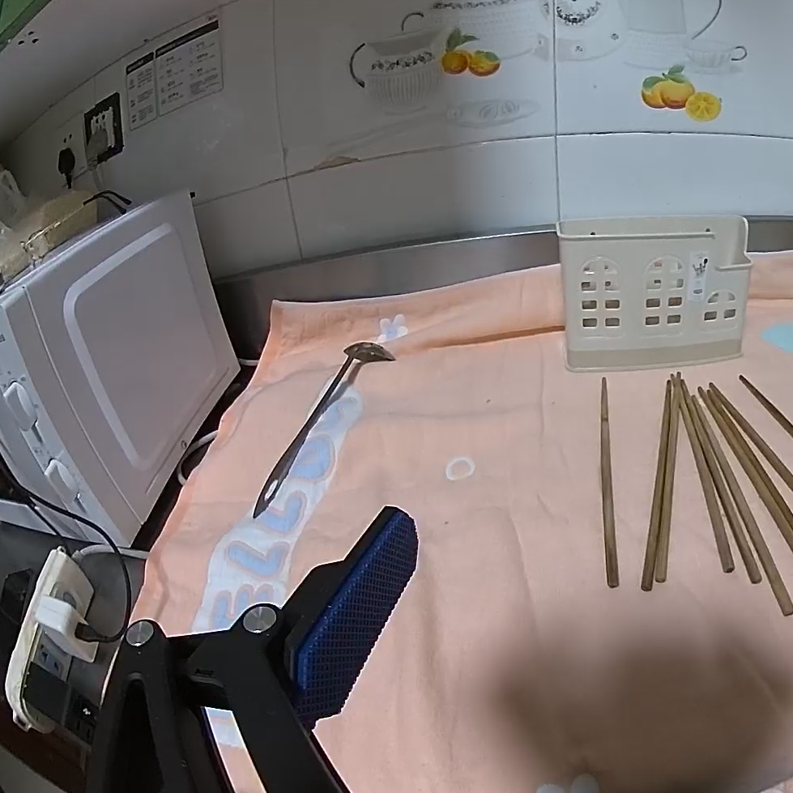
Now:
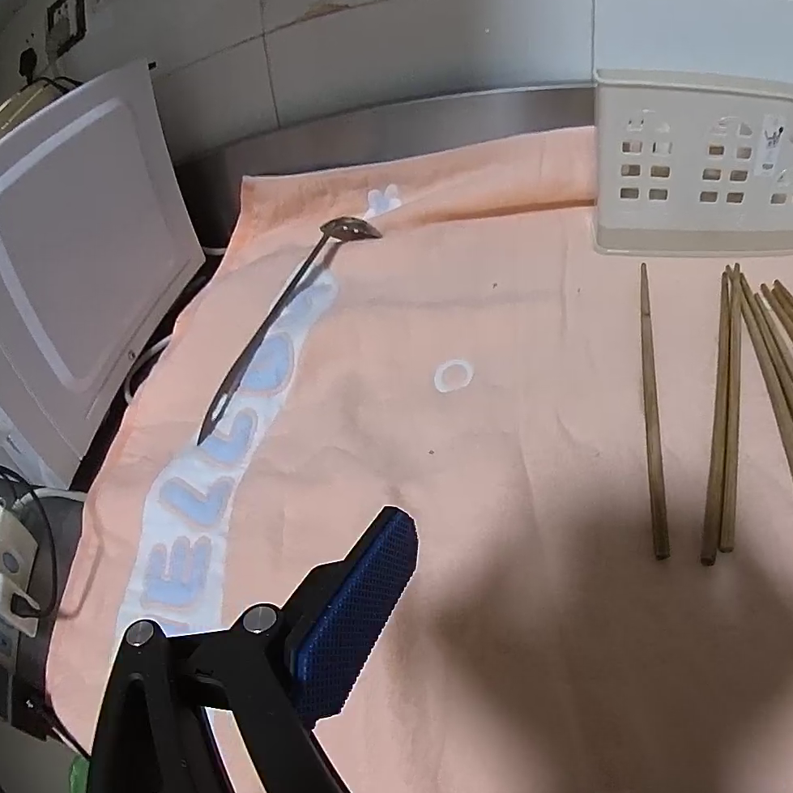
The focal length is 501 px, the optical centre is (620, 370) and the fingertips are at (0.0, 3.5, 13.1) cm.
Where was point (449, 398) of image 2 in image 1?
[457, 484]
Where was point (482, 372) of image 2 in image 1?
[480, 465]
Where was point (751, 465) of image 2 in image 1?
[681, 524]
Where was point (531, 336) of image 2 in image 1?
[517, 438]
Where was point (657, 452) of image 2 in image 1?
[611, 518]
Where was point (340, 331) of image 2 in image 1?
[368, 436]
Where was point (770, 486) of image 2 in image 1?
[696, 538]
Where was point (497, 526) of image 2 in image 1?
[493, 572]
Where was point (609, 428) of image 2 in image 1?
[576, 504]
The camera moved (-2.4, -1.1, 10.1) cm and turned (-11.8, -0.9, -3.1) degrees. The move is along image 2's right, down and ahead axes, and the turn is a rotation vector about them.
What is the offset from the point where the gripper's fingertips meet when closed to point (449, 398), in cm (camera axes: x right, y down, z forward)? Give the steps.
In image 1: (457, 484)
Lens distortion: too large to triangulate
Depth by eye ≈ 28.0 cm
Right of the camera ≈ -9.9 cm
Down from the camera ≈ 1.6 cm
Offset = (right, down, depth) − fingertips = (-9.9, 1.6, 28.0) − (0.0, 3.5, 13.1) = (-9.9, -1.9, 14.9) cm
Between the fingers? no
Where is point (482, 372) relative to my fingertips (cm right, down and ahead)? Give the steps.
In image 1: (480, 465)
Lens distortion: too large to triangulate
Depth by eye ≈ 29.6 cm
Right of the camera ≈ -8.4 cm
Down from the camera ≈ 0.1 cm
Offset = (right, down, depth) − fingertips = (-8.4, 0.1, 29.6) − (0.0, 3.5, 13.1) = (-8.4, -3.4, 16.5) cm
Between the fingers? no
